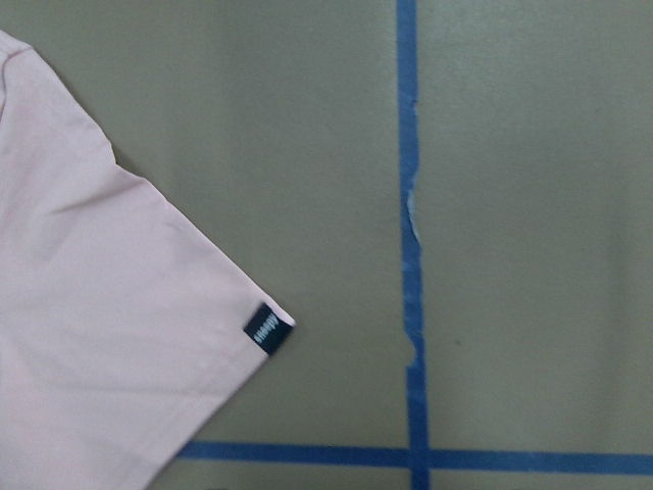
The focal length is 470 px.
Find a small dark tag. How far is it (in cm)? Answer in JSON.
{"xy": [266, 329], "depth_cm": 24.7}
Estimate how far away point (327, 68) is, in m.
0.245
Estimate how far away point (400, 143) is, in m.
0.239
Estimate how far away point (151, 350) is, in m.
0.257
